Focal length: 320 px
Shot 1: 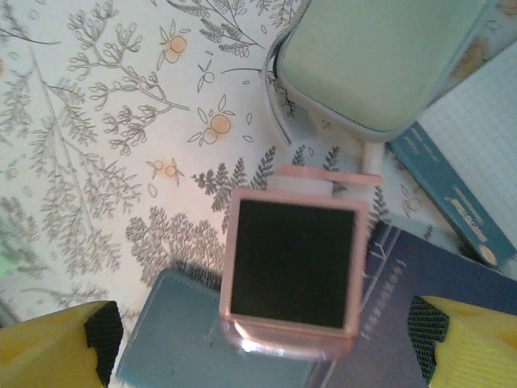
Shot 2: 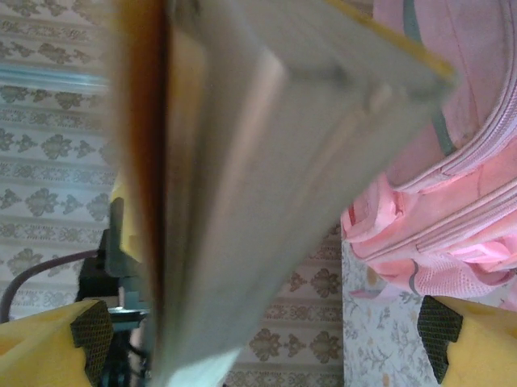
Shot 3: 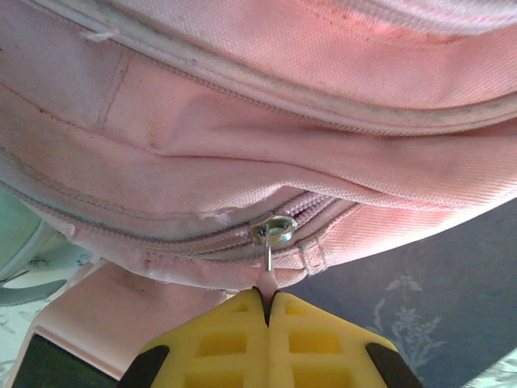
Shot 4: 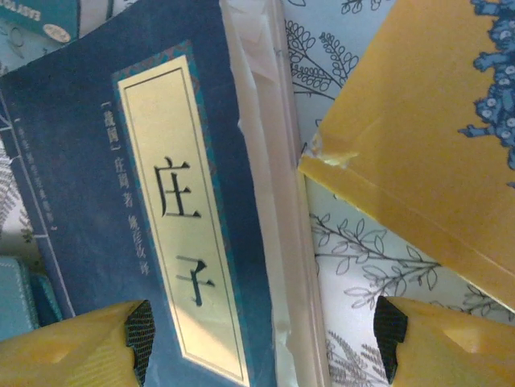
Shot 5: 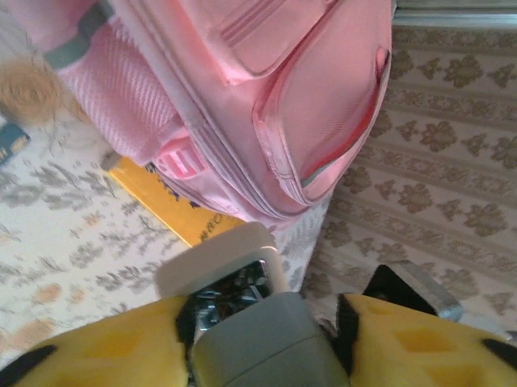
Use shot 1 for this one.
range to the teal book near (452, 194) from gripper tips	131 millimeters
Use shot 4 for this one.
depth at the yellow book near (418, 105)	72 millimeters
